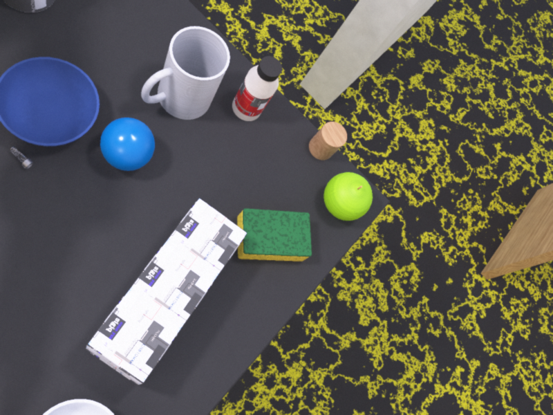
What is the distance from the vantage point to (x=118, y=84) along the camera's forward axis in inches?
30.93

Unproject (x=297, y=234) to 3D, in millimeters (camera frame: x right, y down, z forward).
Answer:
(28, 35, 766)

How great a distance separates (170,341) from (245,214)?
196mm

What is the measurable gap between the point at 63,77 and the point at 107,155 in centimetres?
13.2

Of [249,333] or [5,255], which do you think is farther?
[249,333]

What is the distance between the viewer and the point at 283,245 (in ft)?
2.47

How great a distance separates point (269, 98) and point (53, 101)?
28.1 cm

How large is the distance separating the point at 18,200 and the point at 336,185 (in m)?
0.41

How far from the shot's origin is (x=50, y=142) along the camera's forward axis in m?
0.72

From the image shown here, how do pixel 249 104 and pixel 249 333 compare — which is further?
pixel 249 104

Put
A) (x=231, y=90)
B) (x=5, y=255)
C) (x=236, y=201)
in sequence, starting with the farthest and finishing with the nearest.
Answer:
(x=231, y=90)
(x=236, y=201)
(x=5, y=255)

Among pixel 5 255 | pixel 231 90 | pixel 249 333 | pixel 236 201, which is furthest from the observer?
pixel 231 90

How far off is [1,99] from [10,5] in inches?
5.82

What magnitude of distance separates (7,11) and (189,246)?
0.41 metres

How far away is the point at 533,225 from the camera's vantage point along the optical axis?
76.10 inches

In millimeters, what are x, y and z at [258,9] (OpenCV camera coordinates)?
(-61, -691, 2011)

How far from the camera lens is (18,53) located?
0.75 metres

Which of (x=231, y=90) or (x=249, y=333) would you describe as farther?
(x=231, y=90)

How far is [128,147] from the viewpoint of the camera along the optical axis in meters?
0.70

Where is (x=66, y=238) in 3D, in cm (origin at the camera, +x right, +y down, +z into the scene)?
(-25.6, 3.8, 70.2)

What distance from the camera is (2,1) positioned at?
2.522 feet

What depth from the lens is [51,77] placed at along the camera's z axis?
0.75 metres

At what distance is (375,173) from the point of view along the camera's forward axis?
1.96 meters
